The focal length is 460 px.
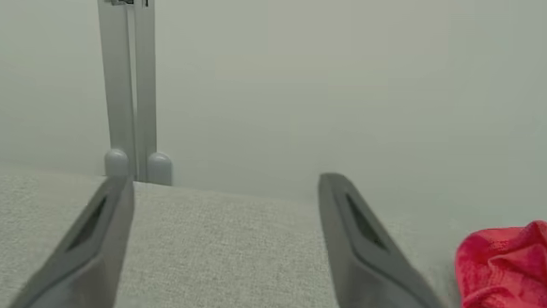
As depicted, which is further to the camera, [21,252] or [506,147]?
[506,147]

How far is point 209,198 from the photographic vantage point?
407 mm

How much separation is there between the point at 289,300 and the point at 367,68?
0.41 meters

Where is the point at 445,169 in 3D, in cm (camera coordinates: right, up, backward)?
(24.2, -2.2, -70.1)

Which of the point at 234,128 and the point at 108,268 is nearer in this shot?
the point at 108,268

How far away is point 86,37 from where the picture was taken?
0.64m

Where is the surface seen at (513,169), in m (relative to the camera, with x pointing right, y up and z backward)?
(0.332, -0.021, -0.696)

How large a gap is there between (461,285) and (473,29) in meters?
0.39

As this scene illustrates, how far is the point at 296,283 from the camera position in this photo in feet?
1.06

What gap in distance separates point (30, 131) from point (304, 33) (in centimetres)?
46.2

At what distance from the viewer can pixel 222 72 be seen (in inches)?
25.62

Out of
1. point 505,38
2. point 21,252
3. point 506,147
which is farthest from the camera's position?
point 506,147

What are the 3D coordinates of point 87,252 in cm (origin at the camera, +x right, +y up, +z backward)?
(-3.4, -1.8, -8.2)

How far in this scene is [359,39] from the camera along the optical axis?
2.034ft

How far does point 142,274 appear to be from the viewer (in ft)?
1.00

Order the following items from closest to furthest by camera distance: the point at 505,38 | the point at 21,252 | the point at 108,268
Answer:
the point at 108,268, the point at 21,252, the point at 505,38

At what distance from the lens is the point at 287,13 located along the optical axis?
1.996 ft

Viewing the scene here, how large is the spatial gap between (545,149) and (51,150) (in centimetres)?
73.5

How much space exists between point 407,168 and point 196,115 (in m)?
0.32

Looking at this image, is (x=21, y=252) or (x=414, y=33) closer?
(x=21, y=252)

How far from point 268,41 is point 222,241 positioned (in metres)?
0.35

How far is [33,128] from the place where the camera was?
2.324 feet

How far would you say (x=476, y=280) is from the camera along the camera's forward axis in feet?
1.09
